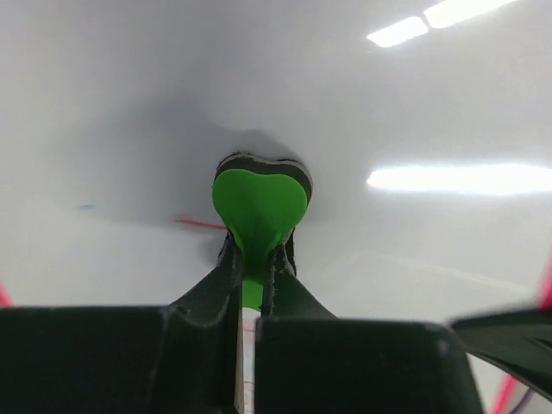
Prompt: distance from camera to the green eraser at (259, 205)?
Response: Looks like 11.9 cm.

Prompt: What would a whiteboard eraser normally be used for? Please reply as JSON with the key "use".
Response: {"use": "wiping dry-erase marker off a whiteboard"}

Prompt: Quick one: depth of the surface at (503, 109)?
Response: Approximately 12.0 cm.

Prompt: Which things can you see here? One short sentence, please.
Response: I can see black gripper fingers, a green object with a dark edge, a glossy white surface, a red line and some bright reflections.

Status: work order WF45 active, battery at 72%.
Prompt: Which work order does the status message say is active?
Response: Work order WF45

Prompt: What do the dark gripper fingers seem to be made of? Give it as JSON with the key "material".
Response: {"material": "plastic"}

